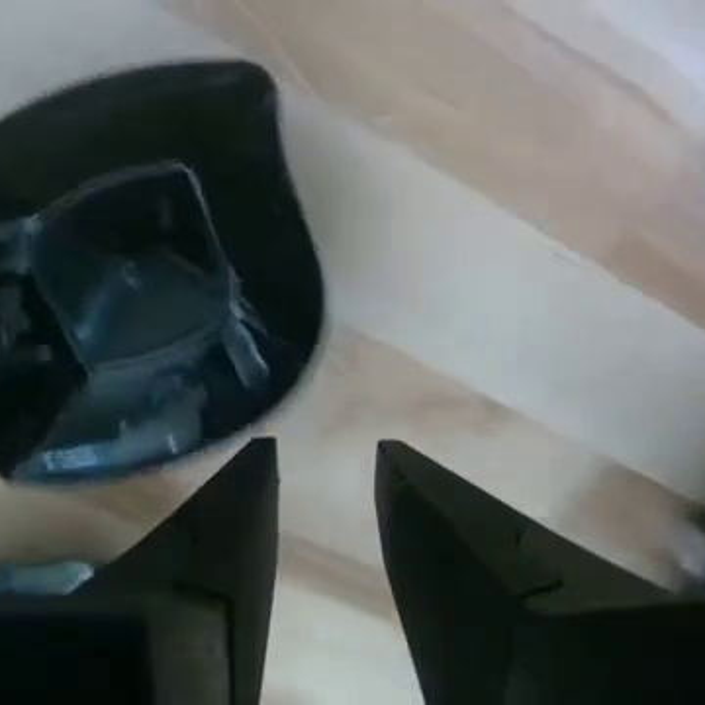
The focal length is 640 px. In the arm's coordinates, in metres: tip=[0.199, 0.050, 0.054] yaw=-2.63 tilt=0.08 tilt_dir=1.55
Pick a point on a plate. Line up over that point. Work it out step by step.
Plate: pixel (112, 294)
Spot straight below the gripper: (317, 337)
Error right in the picture ≈ -0.042 m
Error up in the picture ≈ 0.020 m
Picture right, in the arm's axes = (cos(yaw), sin(yaw)) = (cos(-2.63), sin(-2.63)) = (-0.872, -0.490)
Picture up, in the arm's axes = (-sin(yaw), cos(yaw)) = (0.490, -0.872)
Move = error right × picture right + error up × picture up = -0.042 × (-0.872, -0.490) + 0.020 × (0.490, -0.872) = (0.046, 0.003) m
Goal = tip + move = (0.199, 0.050) + (0.046, 0.003) = (0.245, 0.053) m
Distance to move = √(0.046² + 0.003²) = 0.046 m
Lined up already (within 0.02 m)? 0.046 ≥ 0.02, so no
